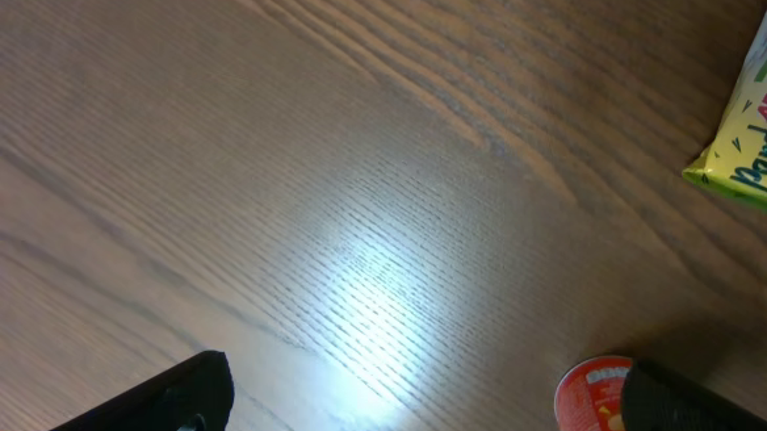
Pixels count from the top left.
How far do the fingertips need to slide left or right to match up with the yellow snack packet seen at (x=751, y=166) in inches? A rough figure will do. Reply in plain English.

With respect to the gripper tips, the lateral displacement of the yellow snack packet seen at (x=751, y=166) is 6 in right.

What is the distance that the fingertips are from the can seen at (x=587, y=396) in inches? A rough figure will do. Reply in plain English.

Measured at the fingertips, my distance to the can seen at (x=587, y=396) is 7 in.

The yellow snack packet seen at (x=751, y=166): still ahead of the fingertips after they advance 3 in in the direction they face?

Yes.

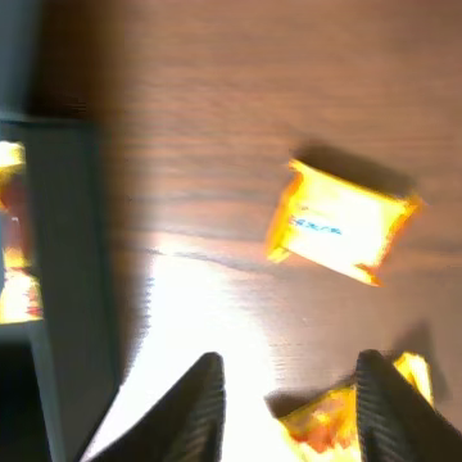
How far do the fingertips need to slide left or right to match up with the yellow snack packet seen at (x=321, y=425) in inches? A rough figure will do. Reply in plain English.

With respect to the gripper tips, the lateral displacement of the yellow snack packet seen at (x=321, y=425) is 1 in right.

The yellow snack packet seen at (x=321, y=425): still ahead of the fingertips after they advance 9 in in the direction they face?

No.

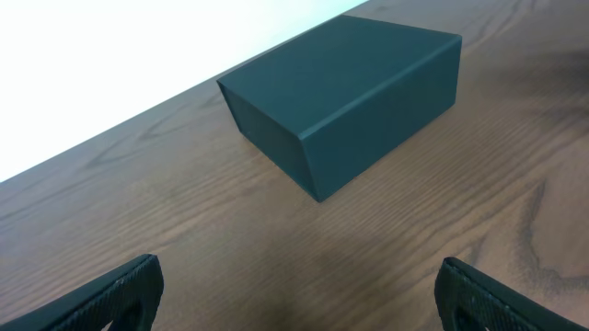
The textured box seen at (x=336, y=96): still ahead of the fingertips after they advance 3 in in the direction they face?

Yes.

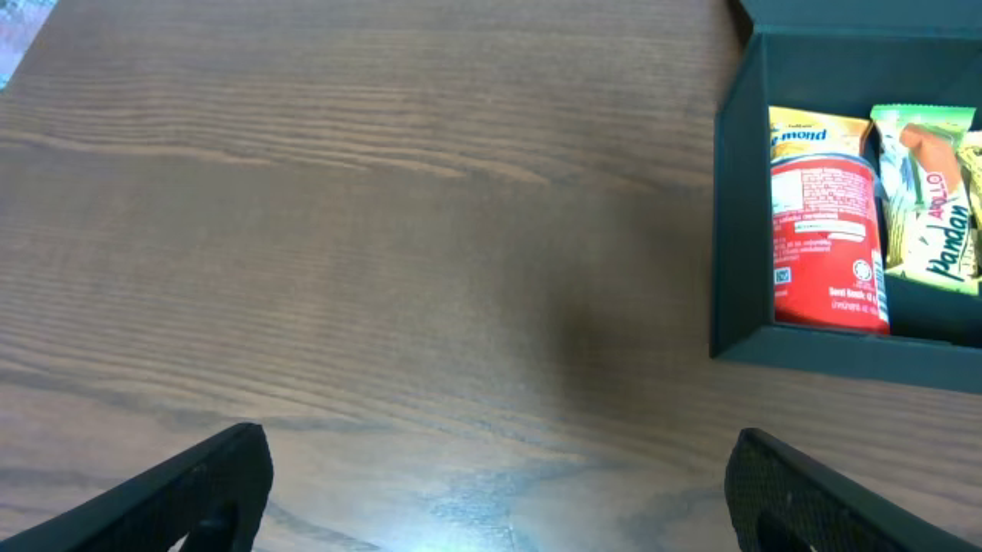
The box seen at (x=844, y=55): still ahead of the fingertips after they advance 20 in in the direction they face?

No.

